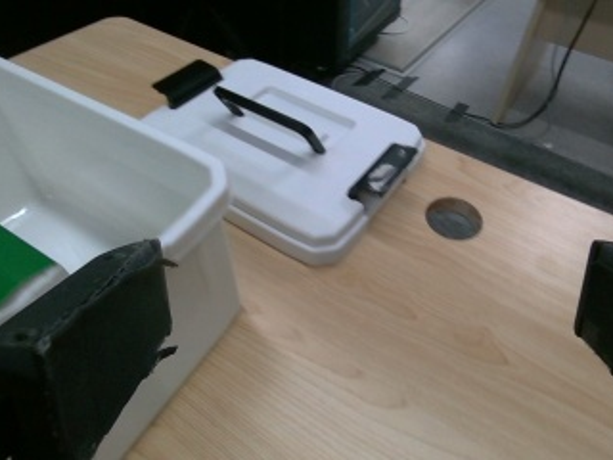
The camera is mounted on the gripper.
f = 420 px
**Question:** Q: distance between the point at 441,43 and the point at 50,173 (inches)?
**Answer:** approx. 70.2 inches

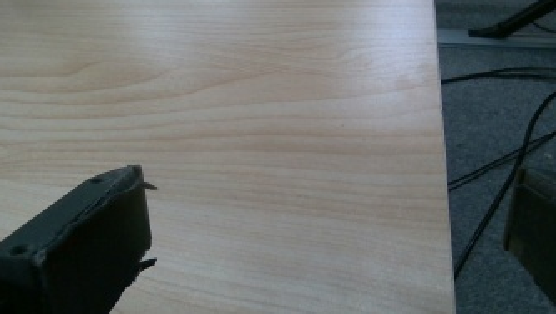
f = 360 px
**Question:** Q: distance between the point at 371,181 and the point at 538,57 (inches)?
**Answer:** approx. 49.6 inches

